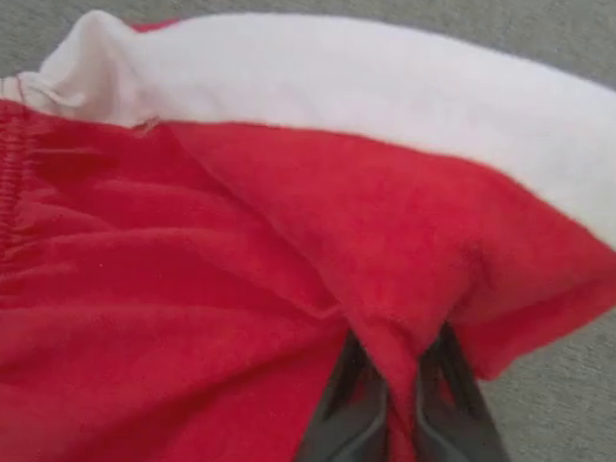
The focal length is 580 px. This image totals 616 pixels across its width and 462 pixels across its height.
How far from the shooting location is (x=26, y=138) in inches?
6.38

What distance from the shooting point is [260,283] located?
0.136 metres

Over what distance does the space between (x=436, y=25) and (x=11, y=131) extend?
0.513 ft

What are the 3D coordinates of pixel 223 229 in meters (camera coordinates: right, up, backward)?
(-0.020, 0.000, -0.143)

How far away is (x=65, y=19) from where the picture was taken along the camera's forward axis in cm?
21.0

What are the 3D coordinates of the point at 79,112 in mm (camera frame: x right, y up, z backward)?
(-60, 31, -166)

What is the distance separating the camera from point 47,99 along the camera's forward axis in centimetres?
16.5

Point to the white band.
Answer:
[417, 88]

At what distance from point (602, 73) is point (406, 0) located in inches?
3.58

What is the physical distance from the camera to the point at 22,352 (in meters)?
0.144

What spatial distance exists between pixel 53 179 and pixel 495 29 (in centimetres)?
17.6

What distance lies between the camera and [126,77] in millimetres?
165

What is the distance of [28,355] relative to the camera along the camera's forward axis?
0.472 ft

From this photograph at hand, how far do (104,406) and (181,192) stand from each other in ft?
0.174

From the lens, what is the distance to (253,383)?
130mm
